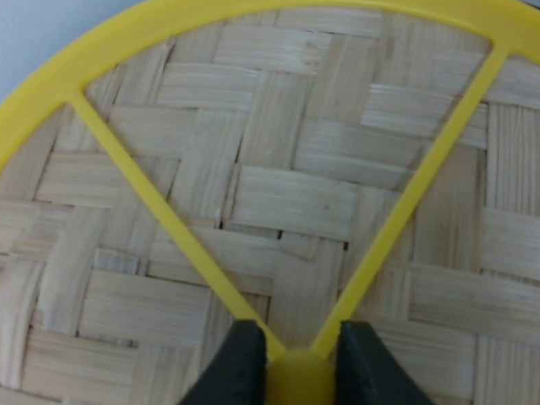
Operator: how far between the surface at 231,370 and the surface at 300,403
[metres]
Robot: Approx. 0.016m
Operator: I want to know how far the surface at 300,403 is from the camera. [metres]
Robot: Approx. 0.103m
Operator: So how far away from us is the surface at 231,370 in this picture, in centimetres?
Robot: Approx. 9.5cm
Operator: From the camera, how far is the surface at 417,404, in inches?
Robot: Approx. 3.3in
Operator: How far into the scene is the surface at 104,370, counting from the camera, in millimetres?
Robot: Approx. 133mm
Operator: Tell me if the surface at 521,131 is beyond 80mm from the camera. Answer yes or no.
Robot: Yes
